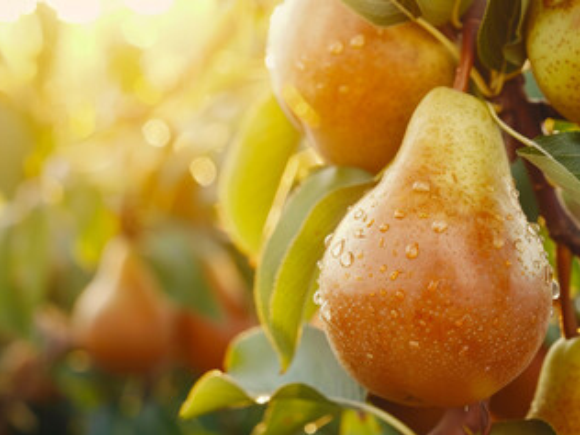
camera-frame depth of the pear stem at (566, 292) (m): 0.472
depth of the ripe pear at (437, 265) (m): 0.409
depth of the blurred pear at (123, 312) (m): 1.014
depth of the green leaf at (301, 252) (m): 0.461
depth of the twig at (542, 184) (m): 0.475
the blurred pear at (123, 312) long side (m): 0.091
